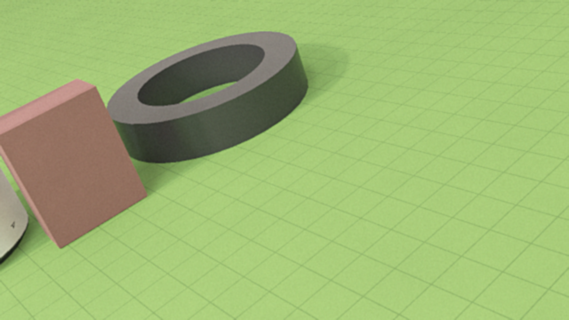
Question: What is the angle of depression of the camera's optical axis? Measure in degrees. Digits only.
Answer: 27

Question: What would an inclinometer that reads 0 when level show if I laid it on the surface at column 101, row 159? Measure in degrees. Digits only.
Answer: 90

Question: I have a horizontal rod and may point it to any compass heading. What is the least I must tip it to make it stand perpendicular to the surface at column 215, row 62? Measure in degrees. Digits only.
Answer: 0

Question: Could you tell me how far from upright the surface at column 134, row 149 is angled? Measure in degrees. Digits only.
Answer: 1

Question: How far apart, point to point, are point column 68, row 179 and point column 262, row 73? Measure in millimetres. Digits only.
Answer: 113

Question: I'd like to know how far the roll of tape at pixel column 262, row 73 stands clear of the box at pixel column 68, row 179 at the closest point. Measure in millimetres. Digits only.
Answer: 20

